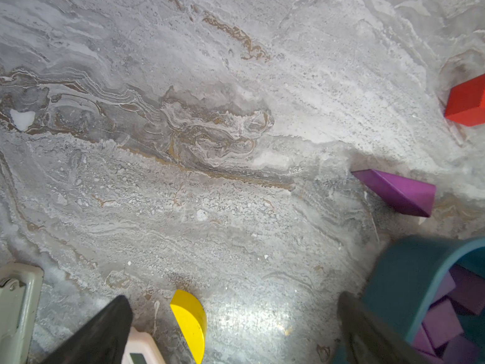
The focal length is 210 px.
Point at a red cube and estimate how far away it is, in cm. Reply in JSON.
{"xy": [482, 99], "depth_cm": 17.5}
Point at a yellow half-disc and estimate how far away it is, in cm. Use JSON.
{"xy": [186, 306], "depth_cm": 17.0}
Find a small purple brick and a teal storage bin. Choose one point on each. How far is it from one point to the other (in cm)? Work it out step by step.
Small purple brick: at (473, 291), depth ≈ 17.6 cm
Teal storage bin: at (414, 264), depth ≈ 15.5 cm
Gap across the image ≈ 7.5 cm
Depth gap = 17.6 − 15.5 = 2.1 cm
Total distance = √(gap across the image² + depth gap²) = √(7.5² + 2.1²) = 7.8 cm
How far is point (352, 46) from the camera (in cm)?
20.0
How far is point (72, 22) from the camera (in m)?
0.188
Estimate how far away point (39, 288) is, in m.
0.181
